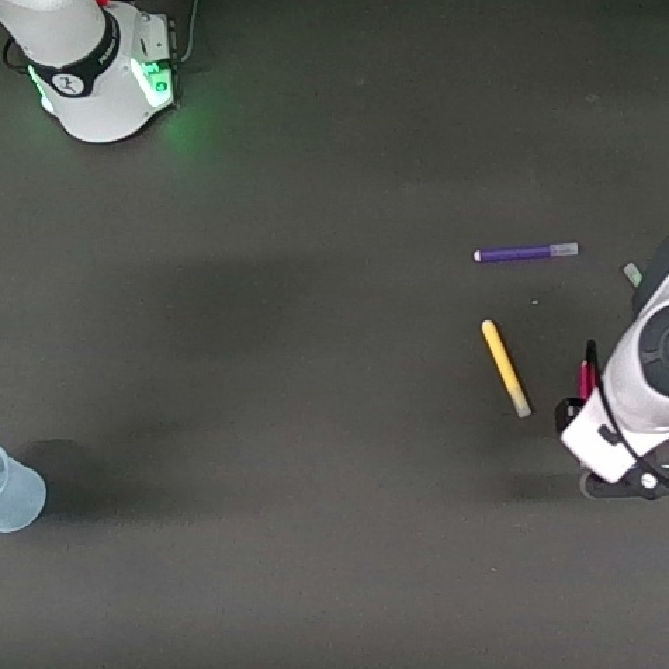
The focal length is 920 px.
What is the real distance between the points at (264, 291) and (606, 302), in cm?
43.5
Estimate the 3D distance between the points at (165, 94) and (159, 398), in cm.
44.4
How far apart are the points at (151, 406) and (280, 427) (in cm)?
16.5
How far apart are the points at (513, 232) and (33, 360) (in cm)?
63.3
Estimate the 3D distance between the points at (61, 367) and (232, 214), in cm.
29.4
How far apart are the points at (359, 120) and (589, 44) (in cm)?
34.0
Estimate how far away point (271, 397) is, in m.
1.126
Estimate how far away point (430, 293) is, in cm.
116.6
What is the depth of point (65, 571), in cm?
105.5
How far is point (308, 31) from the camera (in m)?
1.315
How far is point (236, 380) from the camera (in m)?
1.136
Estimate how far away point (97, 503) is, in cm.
108.1
